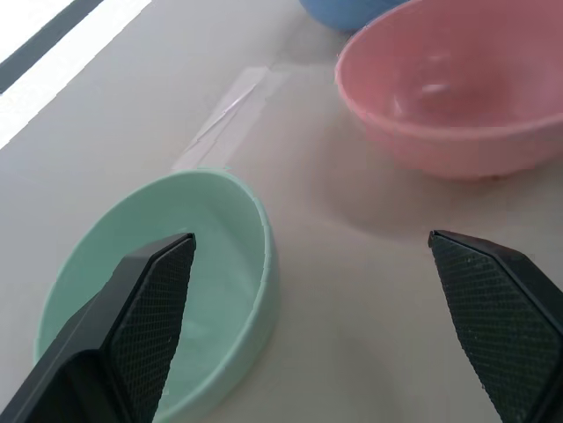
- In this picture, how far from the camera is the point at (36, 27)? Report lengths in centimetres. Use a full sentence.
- The point at (36, 27) sits 61.8 centimetres from the camera.
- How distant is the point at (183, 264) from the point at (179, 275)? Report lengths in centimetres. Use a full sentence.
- From the point at (179, 275) to the point at (183, 264) it is 0.4 centimetres.
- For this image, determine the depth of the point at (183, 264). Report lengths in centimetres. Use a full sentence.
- The point at (183, 264) is at a depth of 9.1 centimetres.
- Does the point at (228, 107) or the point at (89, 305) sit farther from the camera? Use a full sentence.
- Seen from the camera, of the point at (228, 107) and the point at (89, 305) the further one is the point at (228, 107).
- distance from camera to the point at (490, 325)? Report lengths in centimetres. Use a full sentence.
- The image puts the point at (490, 325) at a depth of 7.5 centimetres.
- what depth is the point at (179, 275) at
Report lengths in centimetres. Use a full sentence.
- The point at (179, 275) is at a depth of 8.7 centimetres.
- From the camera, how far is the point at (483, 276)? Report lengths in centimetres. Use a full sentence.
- As far as I can tell, the point at (483, 276) is 7.7 centimetres from the camera.
